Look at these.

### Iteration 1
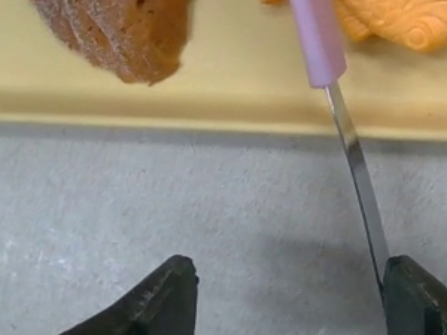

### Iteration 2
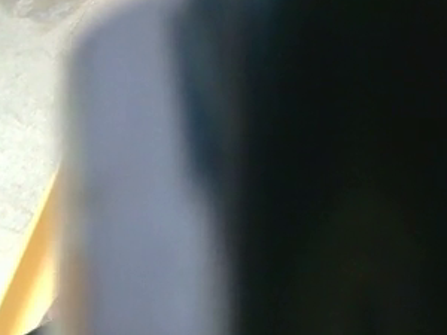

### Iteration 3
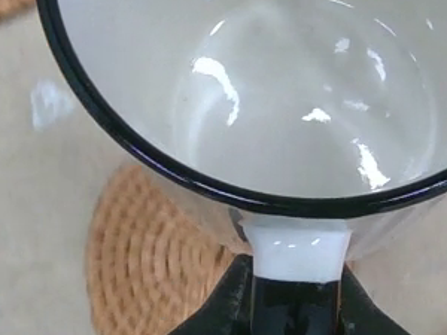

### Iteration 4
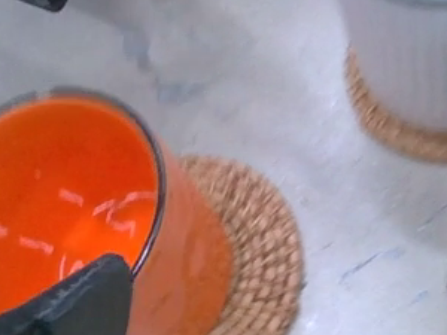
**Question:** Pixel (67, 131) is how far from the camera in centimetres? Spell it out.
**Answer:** twenty-three centimetres

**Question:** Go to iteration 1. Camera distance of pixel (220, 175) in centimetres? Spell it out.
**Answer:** eighteen centimetres

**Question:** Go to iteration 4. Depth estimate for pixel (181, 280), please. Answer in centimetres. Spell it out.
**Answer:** twenty-three centimetres

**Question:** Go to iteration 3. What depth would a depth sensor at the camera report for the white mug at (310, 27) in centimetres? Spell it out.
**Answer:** sixteen centimetres

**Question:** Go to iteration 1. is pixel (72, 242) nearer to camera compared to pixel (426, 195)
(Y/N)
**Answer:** N

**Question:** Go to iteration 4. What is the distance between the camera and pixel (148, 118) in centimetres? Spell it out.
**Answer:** thirty-three centimetres

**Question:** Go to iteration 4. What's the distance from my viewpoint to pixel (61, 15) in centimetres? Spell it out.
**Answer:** thirty-seven centimetres

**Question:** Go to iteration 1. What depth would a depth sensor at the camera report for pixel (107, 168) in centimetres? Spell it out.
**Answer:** nineteen centimetres

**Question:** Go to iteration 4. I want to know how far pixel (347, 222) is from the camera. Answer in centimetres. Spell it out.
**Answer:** twenty-seven centimetres

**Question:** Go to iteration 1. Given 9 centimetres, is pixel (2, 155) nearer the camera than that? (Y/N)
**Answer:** N

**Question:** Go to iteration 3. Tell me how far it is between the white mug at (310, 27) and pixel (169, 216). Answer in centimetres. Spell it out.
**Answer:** eleven centimetres

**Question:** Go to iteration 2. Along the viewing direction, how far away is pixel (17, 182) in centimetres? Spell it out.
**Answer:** twenty-nine centimetres

